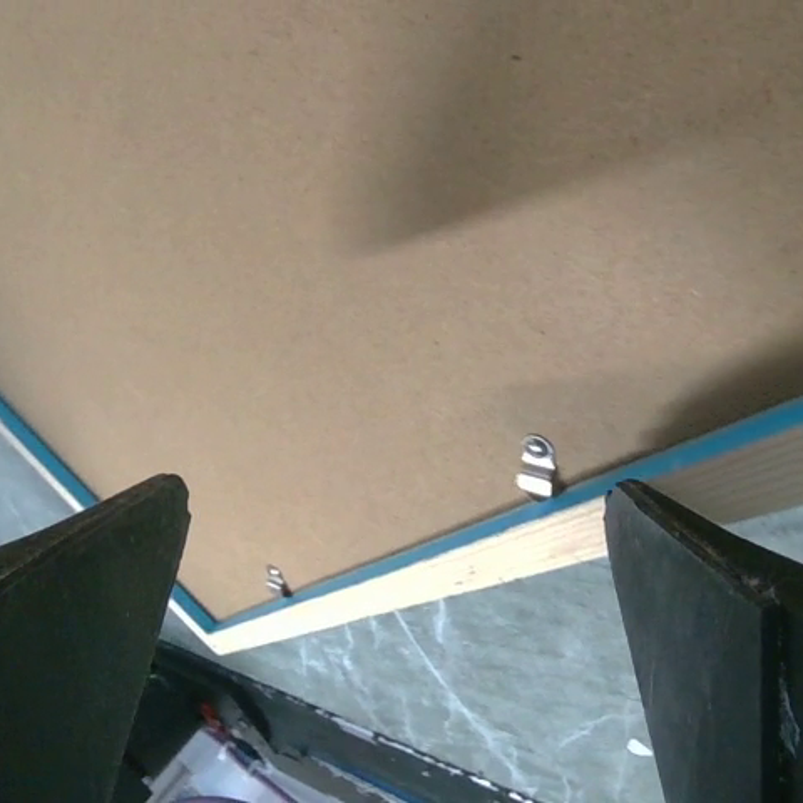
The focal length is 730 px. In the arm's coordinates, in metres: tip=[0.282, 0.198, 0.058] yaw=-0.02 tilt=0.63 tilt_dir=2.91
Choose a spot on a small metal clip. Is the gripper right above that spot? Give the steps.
Small metal clip: at (537, 480)
Going straight down, the gripper lands at: (494, 387)
Offset right in the image ~ 0.013 m
Offset up in the image ~ -0.025 m
Image right, in the arm's axes = (cos(yaw), sin(yaw)) = (cos(-0.02), sin(-0.02)) = (1.000, -0.020)
Image up, in the arm's axes = (-sin(yaw), cos(yaw)) = (0.020, 1.000)
Move = offset right * image right + offset up * image up = 0.013 * (1.000, -0.020) + (-0.025) * (0.020, 1.000) = (0.012, -0.025) m
Goal = tip + move = (0.282, 0.198) + (0.012, -0.025) = (0.294, 0.173) m
Length of the move = sqrt(0.012**2 + (-0.025)**2) = 0.028 m
Lined up (within 0.02 m)? 0.028 >= 0.02, so no
